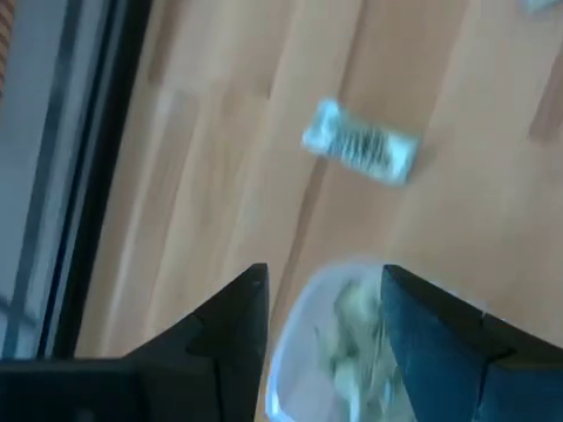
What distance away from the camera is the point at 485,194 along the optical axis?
0.587ft

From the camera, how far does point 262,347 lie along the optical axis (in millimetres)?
92

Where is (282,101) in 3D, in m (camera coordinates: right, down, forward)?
(0.000, -0.061, 0.214)

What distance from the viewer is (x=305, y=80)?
20.9cm

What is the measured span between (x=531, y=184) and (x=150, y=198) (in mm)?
215

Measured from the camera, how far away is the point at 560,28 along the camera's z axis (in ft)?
0.54

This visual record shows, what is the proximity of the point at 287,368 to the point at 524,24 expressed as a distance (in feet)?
0.69

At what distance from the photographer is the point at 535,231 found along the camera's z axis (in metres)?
0.17

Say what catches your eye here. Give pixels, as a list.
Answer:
- clear round bin (341, 340)

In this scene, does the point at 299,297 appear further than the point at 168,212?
No

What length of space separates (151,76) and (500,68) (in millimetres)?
199

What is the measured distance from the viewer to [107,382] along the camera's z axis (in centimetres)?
3.5

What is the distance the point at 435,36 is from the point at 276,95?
8.7 cm

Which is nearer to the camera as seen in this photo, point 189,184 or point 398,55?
point 398,55

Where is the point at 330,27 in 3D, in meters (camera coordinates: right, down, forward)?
(0.026, -0.098, 0.202)

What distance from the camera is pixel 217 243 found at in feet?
0.76

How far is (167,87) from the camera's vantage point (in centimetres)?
24.1

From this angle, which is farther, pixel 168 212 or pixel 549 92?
pixel 168 212
